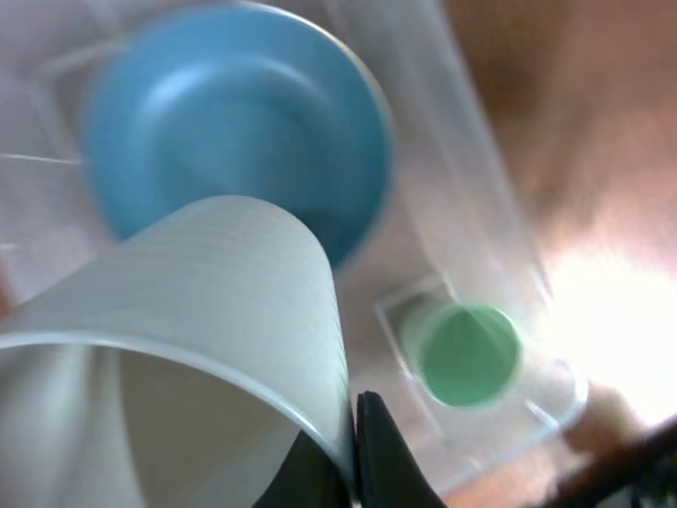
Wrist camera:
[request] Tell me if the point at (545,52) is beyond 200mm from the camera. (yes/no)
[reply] Yes.
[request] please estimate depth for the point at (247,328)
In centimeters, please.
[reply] ~8.2cm.
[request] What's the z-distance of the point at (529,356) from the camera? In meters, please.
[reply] ~0.422m.
